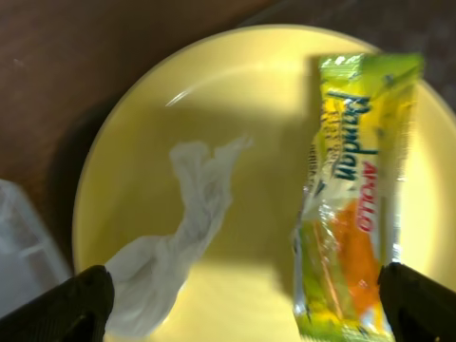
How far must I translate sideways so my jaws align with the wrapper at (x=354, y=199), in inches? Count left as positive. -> -2.0
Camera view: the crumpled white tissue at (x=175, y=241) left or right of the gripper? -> left
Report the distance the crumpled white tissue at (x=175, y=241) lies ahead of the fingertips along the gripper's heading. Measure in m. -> 0.043
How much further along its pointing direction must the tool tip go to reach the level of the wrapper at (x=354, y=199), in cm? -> 4.7
